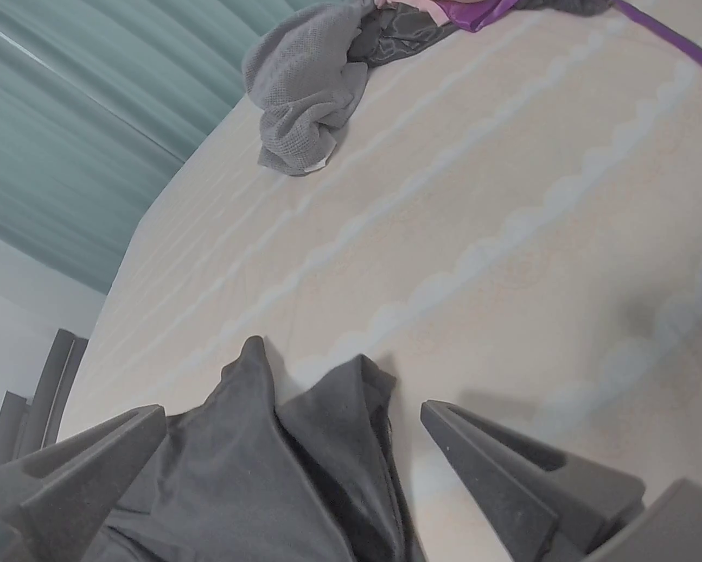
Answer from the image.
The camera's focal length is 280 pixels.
Q: How distant is the point at (x=132, y=262) from the point at (x=463, y=216) (inches)?
A: 38.0
Q: Verify: the point at (x=136, y=132) has smaller depth from the camera than the point at (x=208, y=307). Yes or no?
A: No
Q: I'd like to know the distance between the point at (x=136, y=132) and the point at (x=499, y=305). Measure in inches.
A: 70.6
Q: Tell me which of the point at (x=499, y=305) and the point at (x=160, y=188) is more distant from the lens.
A: point at (x=160, y=188)
